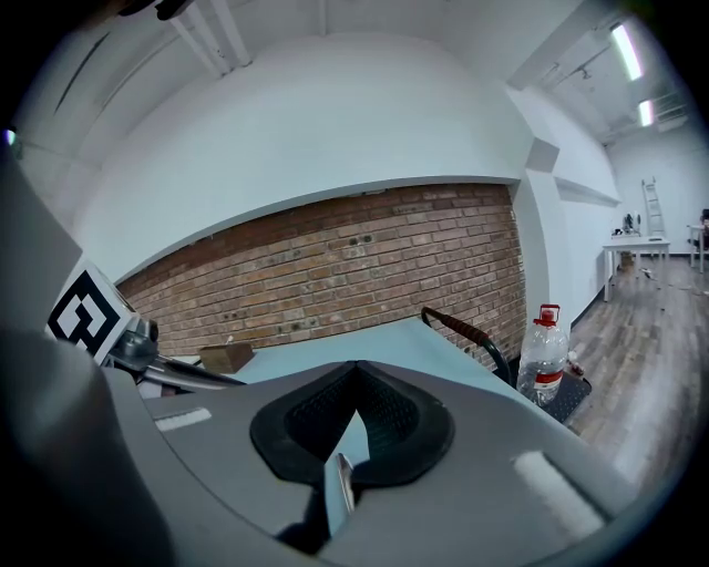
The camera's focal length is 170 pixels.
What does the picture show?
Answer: A fisheye view past a gripper shows a pale blue surface in front of a brick and white wall, with a clear plastic bottle on the right and a room with white tables beyond.
From this vantage point, how far off is the spot at (x=475, y=157) (centimetres)?
Answer: 65.7
Is distance camera to the brick wall located at (x=332, y=260) smaller than 100 centimetres?
Answer: Yep
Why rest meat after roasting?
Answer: Resting helps the meat hold on to its juices when it is cut.
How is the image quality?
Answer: The scene is brightly lit and mostly clear, with strong fisheye distortion and dark corners.
Depth comparison between the spot at (x=252, y=176) and the spot at (x=460, y=271): which is farther?
Answer: spot at (x=460, y=271)
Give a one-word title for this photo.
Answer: Workspace
Give me the range from the camera to the spot at (x=338, y=274). I need it in centimetres.
Answer: 79.9
